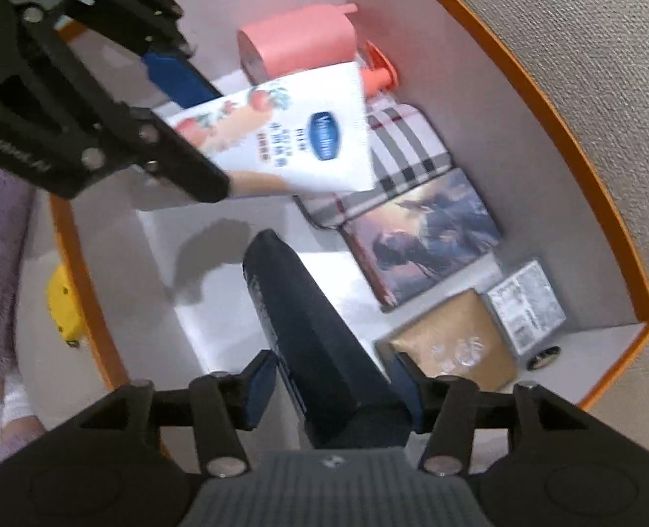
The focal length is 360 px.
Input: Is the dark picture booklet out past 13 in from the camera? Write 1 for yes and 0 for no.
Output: 0
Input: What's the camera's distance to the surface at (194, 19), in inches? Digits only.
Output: 8.0
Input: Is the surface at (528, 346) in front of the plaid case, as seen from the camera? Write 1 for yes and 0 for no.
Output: 1
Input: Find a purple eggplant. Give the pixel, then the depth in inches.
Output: Can't see any purple eggplant.
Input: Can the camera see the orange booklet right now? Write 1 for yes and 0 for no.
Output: 0
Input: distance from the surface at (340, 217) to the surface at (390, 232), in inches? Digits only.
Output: 1.3
